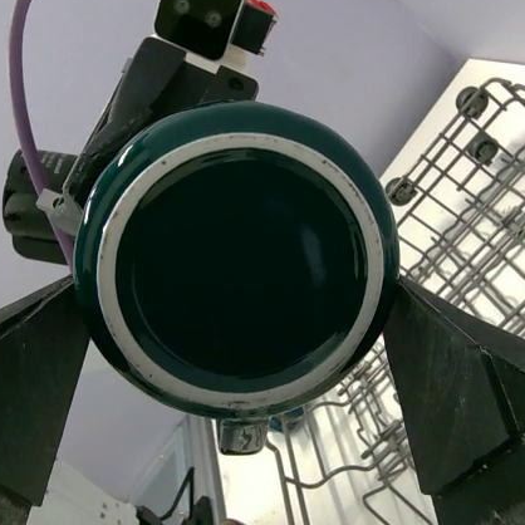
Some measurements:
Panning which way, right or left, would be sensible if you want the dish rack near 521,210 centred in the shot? right
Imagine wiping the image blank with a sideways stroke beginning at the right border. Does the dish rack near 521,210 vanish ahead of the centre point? yes
